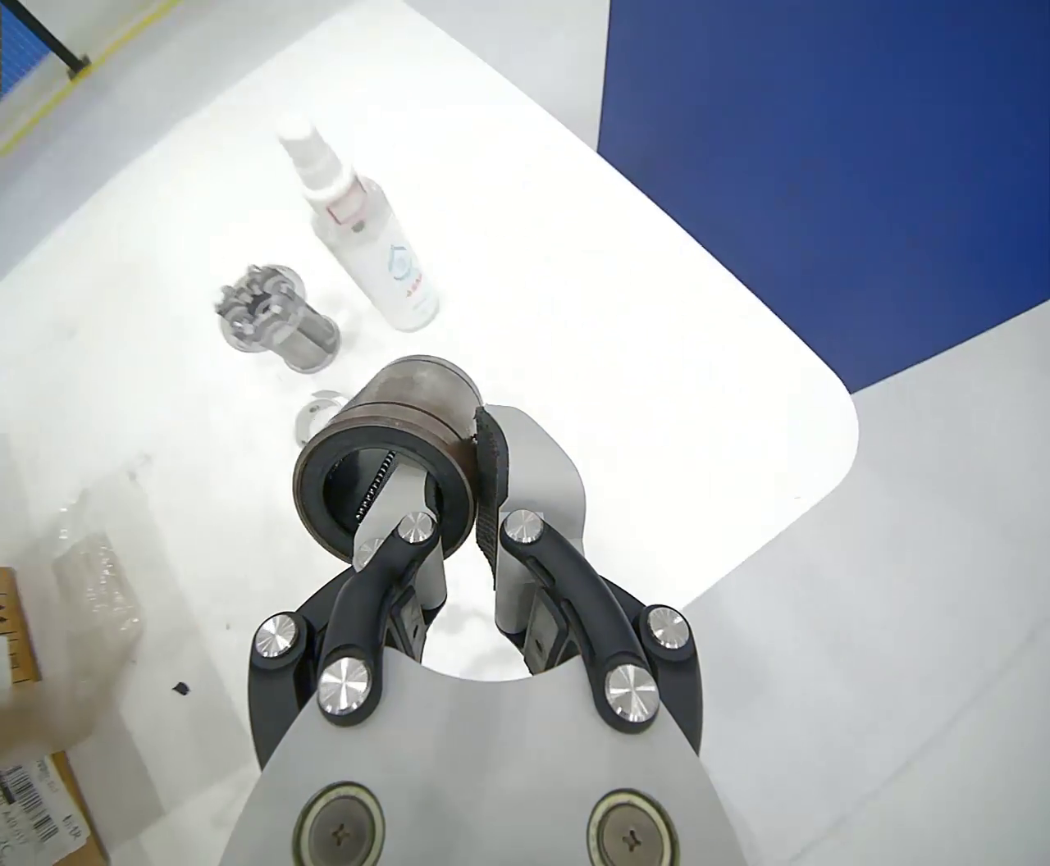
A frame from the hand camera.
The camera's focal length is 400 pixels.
| the white spray bottle measured width (mm) | 37 |
| the white spray bottle z distance from camera (mm) | 179 |
